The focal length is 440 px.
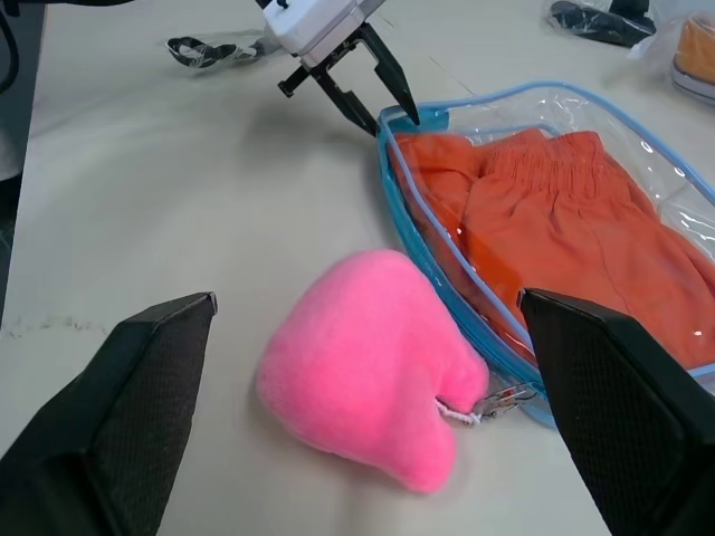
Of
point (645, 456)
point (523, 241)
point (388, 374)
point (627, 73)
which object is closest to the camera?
point (645, 456)

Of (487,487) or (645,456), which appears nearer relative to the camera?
(645,456)

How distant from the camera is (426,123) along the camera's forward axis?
34.6cm

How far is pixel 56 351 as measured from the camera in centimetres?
21.1

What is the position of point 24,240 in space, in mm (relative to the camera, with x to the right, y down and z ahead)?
(-190, -16, 252)

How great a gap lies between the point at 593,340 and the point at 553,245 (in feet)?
0.67

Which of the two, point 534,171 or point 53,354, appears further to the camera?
point 534,171

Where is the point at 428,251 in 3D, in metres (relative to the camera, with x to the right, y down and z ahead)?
(0.043, -0.009, 0.241)

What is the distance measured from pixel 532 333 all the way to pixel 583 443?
27 millimetres

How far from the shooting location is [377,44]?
291 mm

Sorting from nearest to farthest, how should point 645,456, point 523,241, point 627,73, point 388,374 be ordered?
point 645,456, point 388,374, point 523,241, point 627,73

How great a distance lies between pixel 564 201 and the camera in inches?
11.30

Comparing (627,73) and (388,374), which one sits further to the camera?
(627,73)

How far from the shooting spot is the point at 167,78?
15.83 inches

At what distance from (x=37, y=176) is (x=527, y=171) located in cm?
33.1

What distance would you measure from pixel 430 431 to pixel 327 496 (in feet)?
0.17

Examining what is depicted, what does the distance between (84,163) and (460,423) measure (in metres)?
0.30

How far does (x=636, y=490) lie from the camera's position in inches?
2.47

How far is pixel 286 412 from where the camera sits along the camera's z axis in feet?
0.52

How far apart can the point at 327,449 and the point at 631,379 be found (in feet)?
0.40

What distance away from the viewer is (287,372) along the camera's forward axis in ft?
0.52

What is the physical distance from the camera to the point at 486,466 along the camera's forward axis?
19.0 centimetres

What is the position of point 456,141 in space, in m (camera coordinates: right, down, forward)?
(0.078, -0.093, 0.320)
